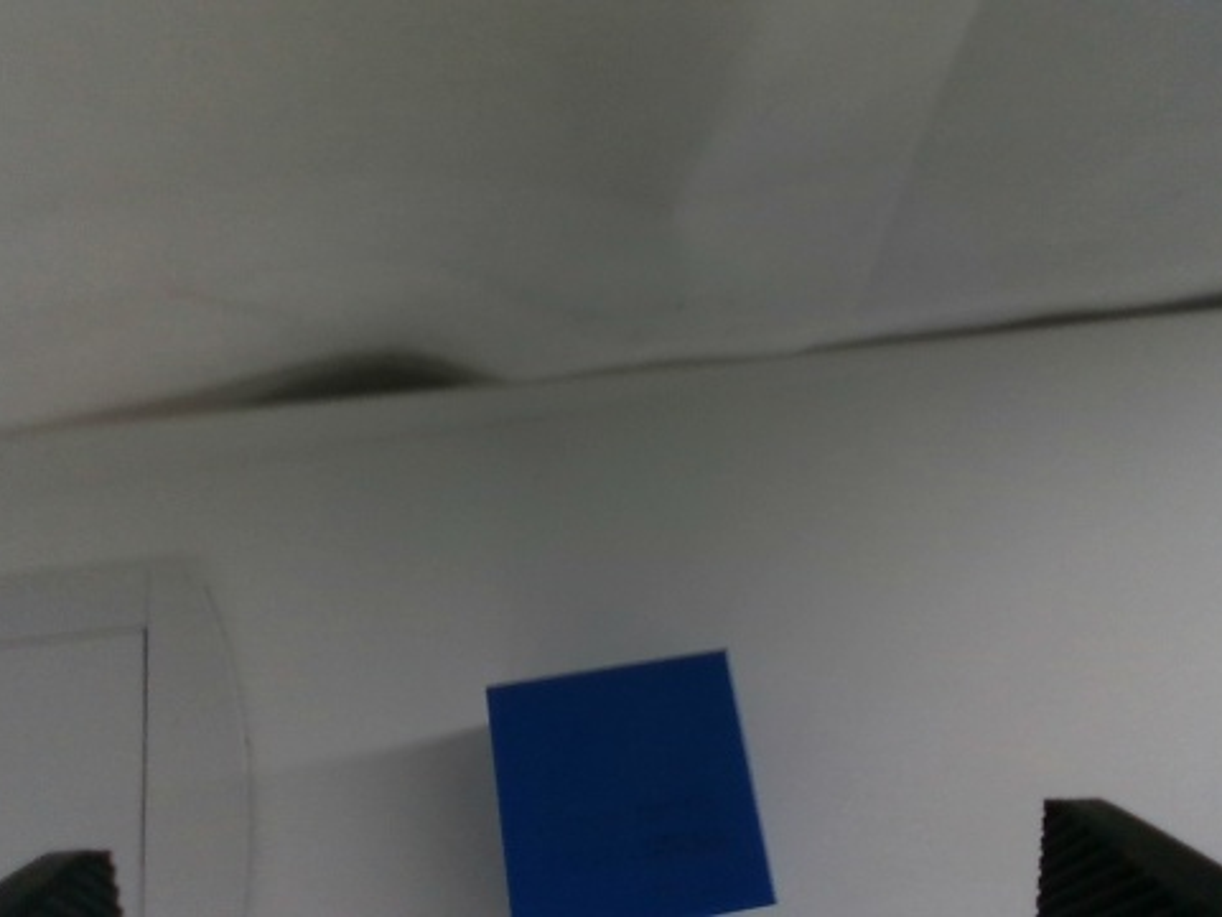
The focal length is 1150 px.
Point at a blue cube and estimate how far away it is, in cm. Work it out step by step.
Location: (619, 750)
Opposite edges: (502, 816), (749, 778)
Apparent size = sqrt((749 - 502)^2 + (816 - 778)^2) = 250 px
True size: about 5.2 cm
Distance = focal length * true size / apparent size = 1150 * 5.2 / 250 = 23.9 cm
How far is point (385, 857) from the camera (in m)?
0.259
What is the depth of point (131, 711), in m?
0.273
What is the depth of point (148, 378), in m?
0.274
